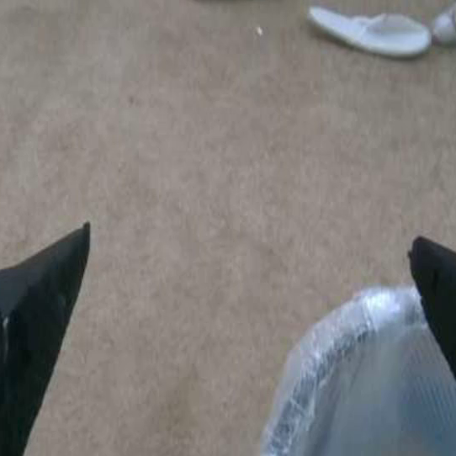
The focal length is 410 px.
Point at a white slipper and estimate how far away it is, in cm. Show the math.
Position in the image: (392, 35)
Edge pixels: (322, 29), (430, 38)
Apparent size = √((430 − 322)² + (38 − 29)²) = 108 px
True size ≈ 22.5 cm
Depth = focal length × true size / apparent size = 410 × 22.5 / 108 = 85.4 cm
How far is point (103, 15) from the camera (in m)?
0.882
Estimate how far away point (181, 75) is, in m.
0.783
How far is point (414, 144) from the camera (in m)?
0.713
